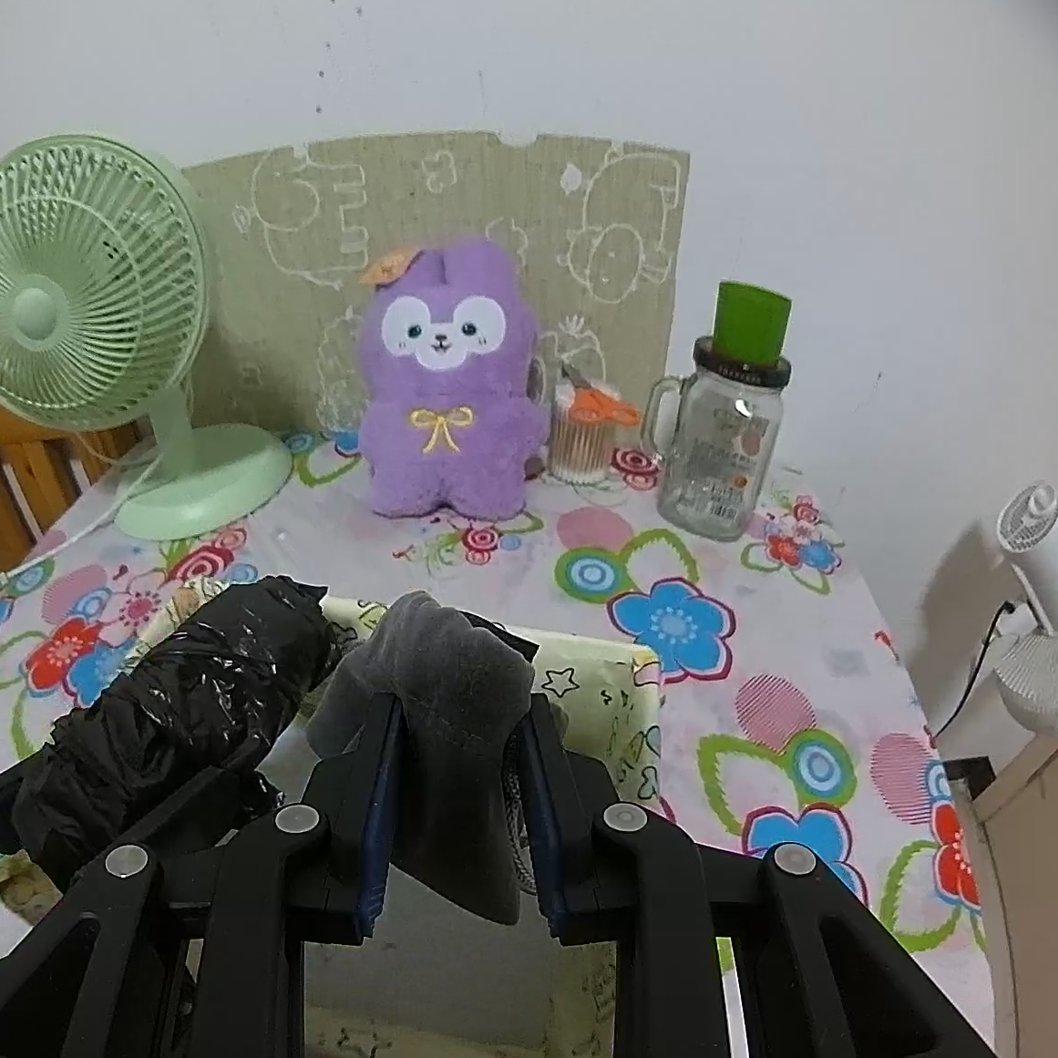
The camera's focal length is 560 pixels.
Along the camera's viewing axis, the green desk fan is 231 millimetres out.
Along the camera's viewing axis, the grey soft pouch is 107 millimetres out.
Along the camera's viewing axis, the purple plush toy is 375 millimetres out.
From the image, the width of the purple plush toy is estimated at 120 millimetres.
